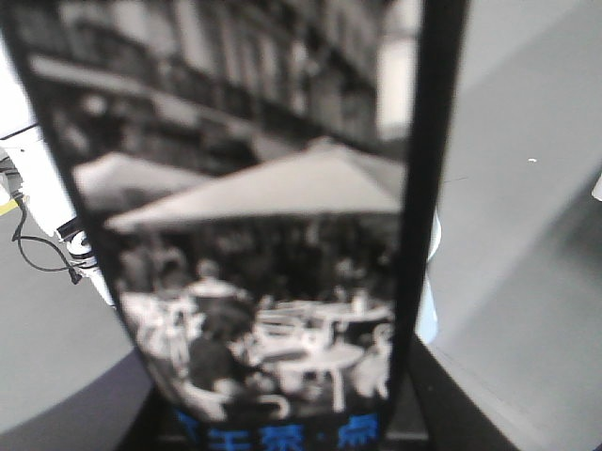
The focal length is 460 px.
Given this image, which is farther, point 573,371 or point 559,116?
point 559,116

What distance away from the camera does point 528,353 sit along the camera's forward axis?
1181mm

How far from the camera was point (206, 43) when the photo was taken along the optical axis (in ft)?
0.159

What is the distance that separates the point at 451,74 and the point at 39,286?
1678 mm

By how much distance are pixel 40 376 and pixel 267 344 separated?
1464 mm

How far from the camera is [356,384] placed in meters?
0.064

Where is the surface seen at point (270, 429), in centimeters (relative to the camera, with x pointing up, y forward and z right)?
(-3.2, 6.6, -0.3)

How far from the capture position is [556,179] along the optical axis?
1520 mm

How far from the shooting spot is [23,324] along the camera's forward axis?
1402mm

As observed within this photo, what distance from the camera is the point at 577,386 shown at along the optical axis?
1.116m

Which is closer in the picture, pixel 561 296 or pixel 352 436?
pixel 352 436

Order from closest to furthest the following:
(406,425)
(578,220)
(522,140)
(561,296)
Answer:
1. (406,425)
2. (561,296)
3. (578,220)
4. (522,140)

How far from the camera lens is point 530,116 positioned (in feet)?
5.696

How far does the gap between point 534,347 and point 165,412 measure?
1330mm

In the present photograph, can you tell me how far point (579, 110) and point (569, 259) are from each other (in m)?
0.659

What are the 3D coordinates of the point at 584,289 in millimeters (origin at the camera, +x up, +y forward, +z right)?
(-233, 1286, 816)

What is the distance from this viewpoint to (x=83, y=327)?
1.370 m

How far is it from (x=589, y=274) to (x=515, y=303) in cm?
24.0

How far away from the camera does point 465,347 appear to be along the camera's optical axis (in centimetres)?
120.8

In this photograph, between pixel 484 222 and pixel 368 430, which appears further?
pixel 484 222

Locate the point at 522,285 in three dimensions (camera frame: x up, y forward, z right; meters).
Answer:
(-0.225, 1.311, 0.657)

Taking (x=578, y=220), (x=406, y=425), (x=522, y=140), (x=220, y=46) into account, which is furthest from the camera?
(x=522, y=140)

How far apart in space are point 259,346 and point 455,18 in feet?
0.148
